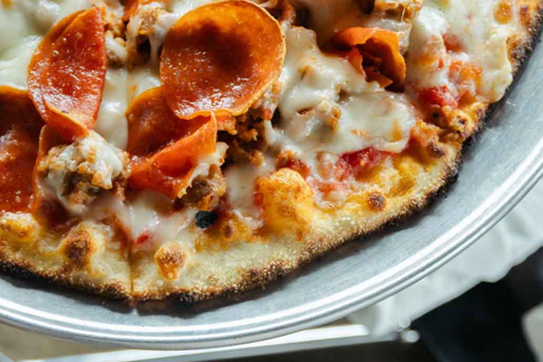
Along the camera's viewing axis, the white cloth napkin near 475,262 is 492 millimeters out.
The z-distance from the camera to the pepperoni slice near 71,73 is 434 millimeters.
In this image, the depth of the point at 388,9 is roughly 431 millimeters.
